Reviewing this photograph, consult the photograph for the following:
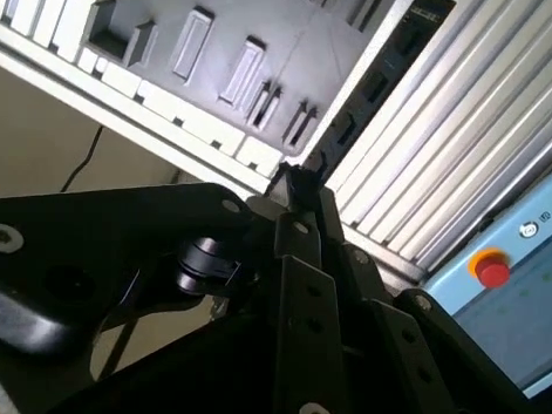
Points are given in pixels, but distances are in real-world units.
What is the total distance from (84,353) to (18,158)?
143.6 cm

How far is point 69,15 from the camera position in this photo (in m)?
0.389

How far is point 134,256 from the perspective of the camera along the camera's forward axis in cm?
8.9

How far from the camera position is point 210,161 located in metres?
0.446

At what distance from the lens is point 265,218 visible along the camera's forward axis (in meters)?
0.121

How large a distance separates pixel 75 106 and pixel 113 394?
41.1 centimetres

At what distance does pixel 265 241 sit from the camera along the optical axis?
0.112 metres

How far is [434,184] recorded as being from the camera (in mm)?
446

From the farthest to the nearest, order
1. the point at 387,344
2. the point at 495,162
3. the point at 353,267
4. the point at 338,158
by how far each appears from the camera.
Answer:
the point at 495,162, the point at 338,158, the point at 353,267, the point at 387,344

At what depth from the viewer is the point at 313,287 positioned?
0.092 meters

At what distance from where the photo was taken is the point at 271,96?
398 mm

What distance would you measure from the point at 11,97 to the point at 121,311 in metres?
1.355

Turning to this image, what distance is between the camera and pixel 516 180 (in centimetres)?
43.9

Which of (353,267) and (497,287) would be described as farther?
(497,287)

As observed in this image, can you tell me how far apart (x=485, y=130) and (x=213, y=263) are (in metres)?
0.384

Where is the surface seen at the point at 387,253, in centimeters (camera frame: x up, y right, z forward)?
(-5.0, 11.7, 48.3)

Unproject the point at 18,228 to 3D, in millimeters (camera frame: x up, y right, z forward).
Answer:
(-3, -41, 75)

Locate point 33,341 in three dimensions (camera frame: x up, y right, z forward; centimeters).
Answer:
(-1.9, -3.4, 6.6)

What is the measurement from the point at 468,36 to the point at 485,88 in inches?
1.90

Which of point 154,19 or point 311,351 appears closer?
point 311,351

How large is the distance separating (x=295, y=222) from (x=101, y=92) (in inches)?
14.00

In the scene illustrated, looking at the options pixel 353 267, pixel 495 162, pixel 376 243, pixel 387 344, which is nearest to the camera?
pixel 387 344

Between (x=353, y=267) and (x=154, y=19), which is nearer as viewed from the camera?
(x=353, y=267)
